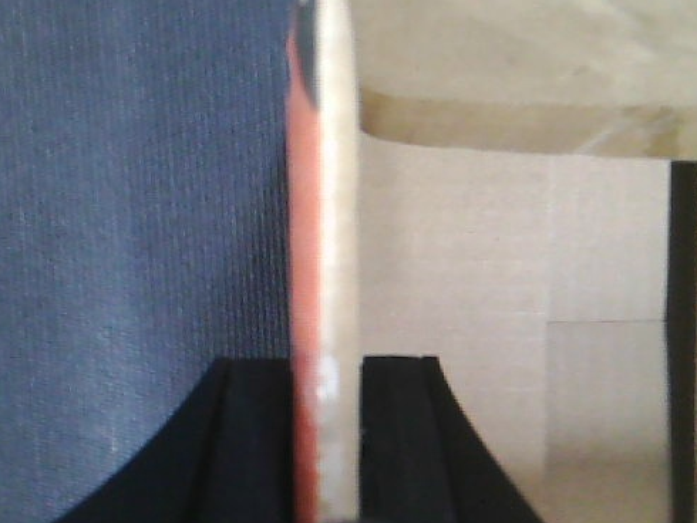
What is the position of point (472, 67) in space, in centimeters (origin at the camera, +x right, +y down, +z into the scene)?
(2.8, -4.4, 15.7)

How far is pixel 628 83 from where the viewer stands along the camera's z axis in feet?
0.55

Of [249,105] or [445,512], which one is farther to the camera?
[249,105]

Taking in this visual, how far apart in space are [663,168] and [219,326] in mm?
162

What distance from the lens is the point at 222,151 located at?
0.768 feet

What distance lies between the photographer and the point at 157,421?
24.5 centimetres

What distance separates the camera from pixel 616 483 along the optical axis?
0.26 metres

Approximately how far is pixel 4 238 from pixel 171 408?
81mm

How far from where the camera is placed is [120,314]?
0.24 m

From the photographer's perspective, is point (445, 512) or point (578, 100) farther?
point (578, 100)

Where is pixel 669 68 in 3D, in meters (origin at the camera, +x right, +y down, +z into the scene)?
(0.072, -0.043, 0.159)

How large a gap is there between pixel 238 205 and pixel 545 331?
11.5cm

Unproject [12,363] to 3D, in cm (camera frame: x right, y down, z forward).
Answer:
(-11.4, 3.4, 23.7)

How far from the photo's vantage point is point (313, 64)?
3.59 inches

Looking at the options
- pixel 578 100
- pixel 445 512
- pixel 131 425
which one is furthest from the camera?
pixel 131 425

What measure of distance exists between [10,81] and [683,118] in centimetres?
20.9

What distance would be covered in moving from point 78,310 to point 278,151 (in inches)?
3.42

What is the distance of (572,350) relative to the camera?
25.5 cm

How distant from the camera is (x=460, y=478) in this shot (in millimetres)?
82

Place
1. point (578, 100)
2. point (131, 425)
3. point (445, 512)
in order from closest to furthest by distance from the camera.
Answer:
1. point (445, 512)
2. point (578, 100)
3. point (131, 425)

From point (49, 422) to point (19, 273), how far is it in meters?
0.05

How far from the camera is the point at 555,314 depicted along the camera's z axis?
9.91 inches
